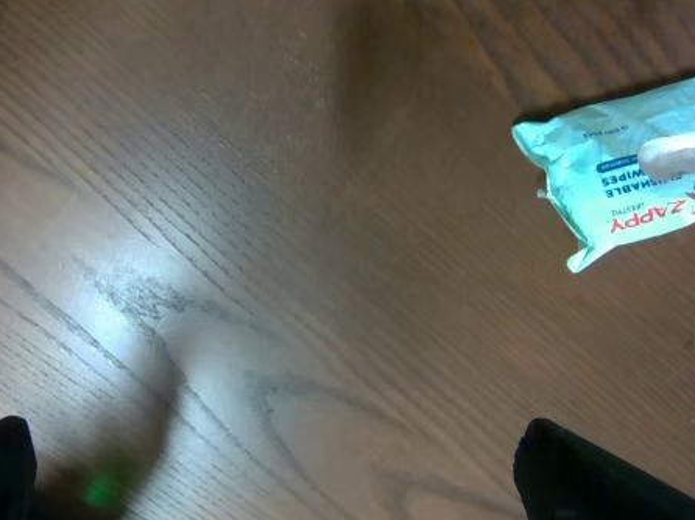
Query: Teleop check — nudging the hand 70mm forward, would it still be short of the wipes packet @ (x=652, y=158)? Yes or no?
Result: Yes
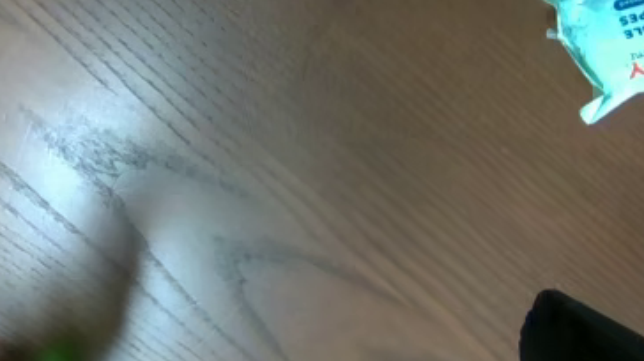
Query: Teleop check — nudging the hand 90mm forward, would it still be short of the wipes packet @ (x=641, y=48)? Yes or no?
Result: Yes
